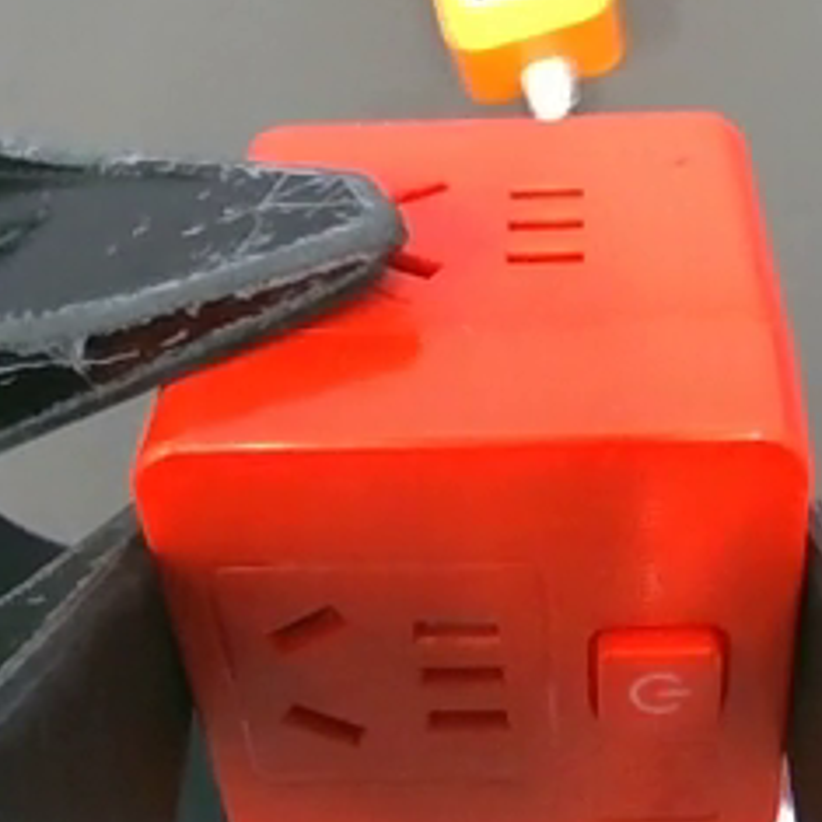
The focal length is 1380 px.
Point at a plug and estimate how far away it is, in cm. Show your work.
Pixel: (477, 529)
Edge pixels: (134, 487), (809, 479)
Span in pixels = sqrt((809 - 134)^2 + (487 - 479)^2) = 675 px
Actual span ≈ 5.8 cm
Distance = focal length * actual span / span in pixels = 1380 * 5.8 / 675 = 11.9 cm
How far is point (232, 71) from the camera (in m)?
0.429
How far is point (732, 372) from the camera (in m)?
0.122
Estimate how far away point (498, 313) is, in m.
0.130
